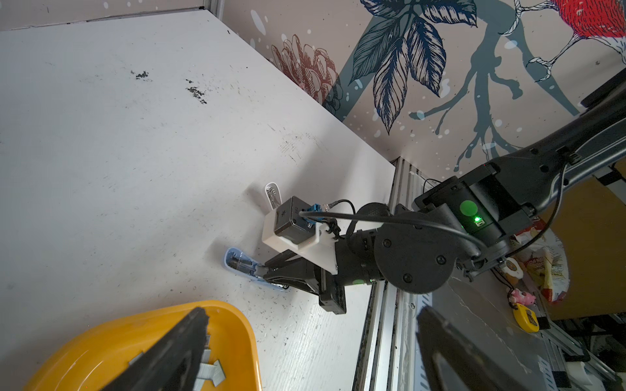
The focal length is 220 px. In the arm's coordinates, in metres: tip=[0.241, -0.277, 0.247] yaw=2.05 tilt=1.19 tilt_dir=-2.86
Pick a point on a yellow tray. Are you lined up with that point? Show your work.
Yellow tray: pixel (94, 357)
Going straight down, the gripper lands at: (223, 358)
Error right in the image ≈ -0.114 m
Error up in the image ≈ -0.003 m
Image right, in the arm's axes = (cos(yaw), sin(yaw)) = (cos(2.05), sin(2.05)) = (-0.461, 0.887)
Image up, in the arm's axes = (-sin(yaw), cos(yaw)) = (-0.887, -0.461)
Move = error right × image right + error up × image up = -0.114 × (-0.461, 0.887) + (-0.003) × (-0.887, -0.461) = (0.055, -0.100) m
New position = tip + move = (0.241, -0.277) + (0.055, -0.100) = (0.296, -0.377) m
Distance to move = √(0.055² + (-0.100)²) = 0.114 m
Lined up (within 0.02 m)? 0.114 ≥ 0.02, so no
